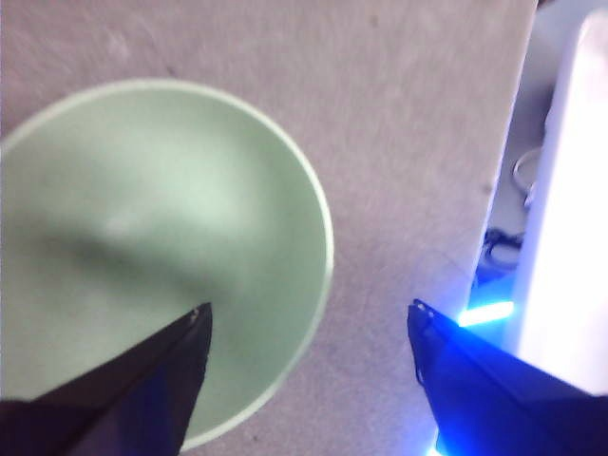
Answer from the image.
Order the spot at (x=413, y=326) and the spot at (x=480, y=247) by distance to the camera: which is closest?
spot at (x=413, y=326)

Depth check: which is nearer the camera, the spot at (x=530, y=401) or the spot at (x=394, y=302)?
spot at (x=530, y=401)

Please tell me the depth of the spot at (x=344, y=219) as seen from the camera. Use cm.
30.6

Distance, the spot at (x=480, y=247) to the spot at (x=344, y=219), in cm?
10.1

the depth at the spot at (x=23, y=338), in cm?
19.0

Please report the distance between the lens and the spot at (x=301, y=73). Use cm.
32.9

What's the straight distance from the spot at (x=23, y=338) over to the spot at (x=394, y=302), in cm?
21.3

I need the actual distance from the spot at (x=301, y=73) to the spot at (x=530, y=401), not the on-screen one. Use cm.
30.9

